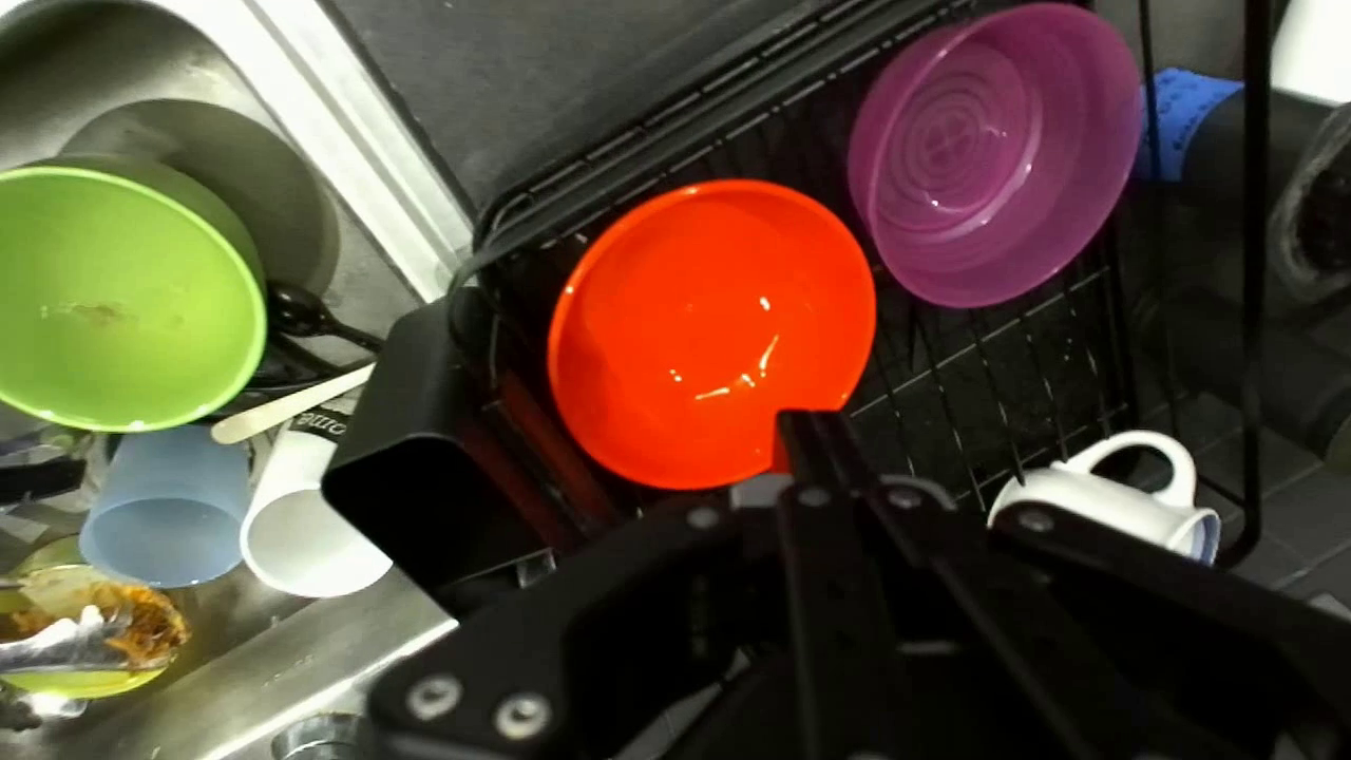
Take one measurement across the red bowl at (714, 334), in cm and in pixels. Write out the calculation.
Real size ≈ 14.0 cm
Opposite edges: (579, 445), (837, 219)
Size in pixels = √((837 − 579)² + (445 − 219)²) = 343 px
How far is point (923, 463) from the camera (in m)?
0.467
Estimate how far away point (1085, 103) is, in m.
0.328
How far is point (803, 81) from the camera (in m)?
0.278
